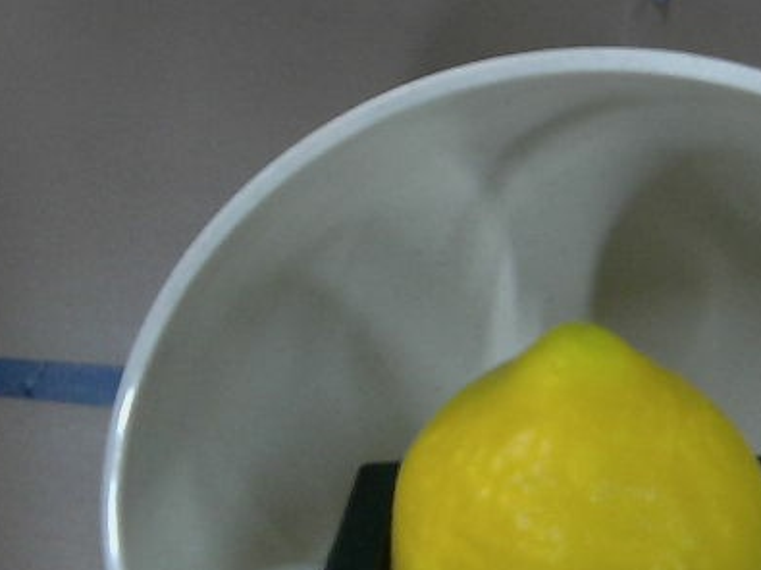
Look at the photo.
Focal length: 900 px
offset from gripper axis to the lemon at (588, 490): 0 millimeters to the right, then 21 millimeters up.
